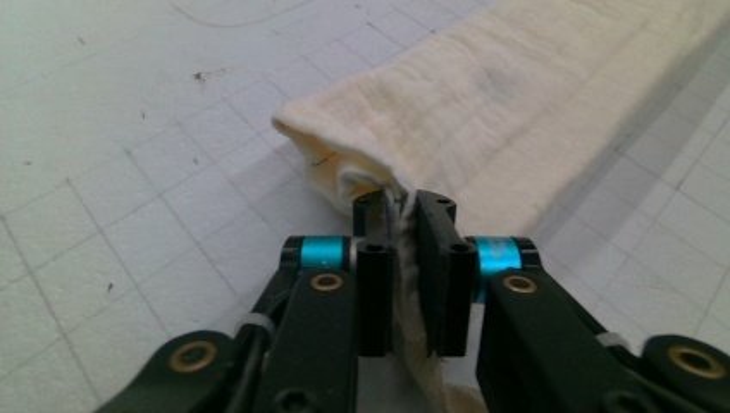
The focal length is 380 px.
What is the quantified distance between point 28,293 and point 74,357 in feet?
0.082

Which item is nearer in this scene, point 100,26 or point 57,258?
point 57,258

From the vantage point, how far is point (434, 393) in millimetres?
81

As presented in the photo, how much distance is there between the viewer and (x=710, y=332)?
11.0cm

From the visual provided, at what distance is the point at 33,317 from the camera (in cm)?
10.0

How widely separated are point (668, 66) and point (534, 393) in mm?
194

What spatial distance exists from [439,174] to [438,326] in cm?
5.3

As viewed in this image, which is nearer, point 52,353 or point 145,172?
point 52,353

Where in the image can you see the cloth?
(517, 110)

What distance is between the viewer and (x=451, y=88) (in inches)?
5.82

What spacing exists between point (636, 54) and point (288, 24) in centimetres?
16.6

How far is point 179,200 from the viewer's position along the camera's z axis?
121 millimetres

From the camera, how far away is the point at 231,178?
12.7cm

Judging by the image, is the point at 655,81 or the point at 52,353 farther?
the point at 655,81

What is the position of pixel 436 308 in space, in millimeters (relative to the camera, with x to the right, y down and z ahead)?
(15, 22, 80)

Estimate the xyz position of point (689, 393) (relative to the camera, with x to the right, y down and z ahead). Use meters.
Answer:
(0.043, 0.025, 0.050)

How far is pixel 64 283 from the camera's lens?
0.344ft

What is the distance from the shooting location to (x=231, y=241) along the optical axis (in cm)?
11.5
